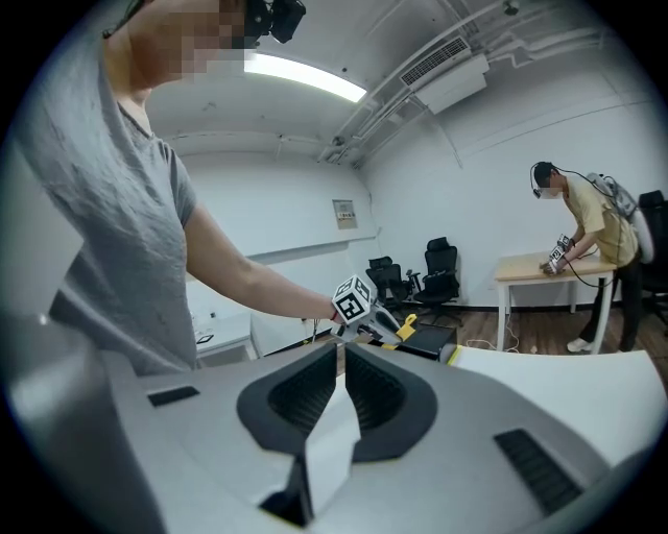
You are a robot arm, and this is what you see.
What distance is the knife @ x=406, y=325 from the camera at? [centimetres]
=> 33.5
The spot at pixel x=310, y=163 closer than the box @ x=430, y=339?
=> No
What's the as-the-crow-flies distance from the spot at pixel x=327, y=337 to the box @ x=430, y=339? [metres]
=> 2.076
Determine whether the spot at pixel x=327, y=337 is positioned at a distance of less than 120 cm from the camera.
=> No
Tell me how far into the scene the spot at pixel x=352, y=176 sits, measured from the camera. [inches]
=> 111.3
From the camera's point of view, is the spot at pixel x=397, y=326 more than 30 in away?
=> No
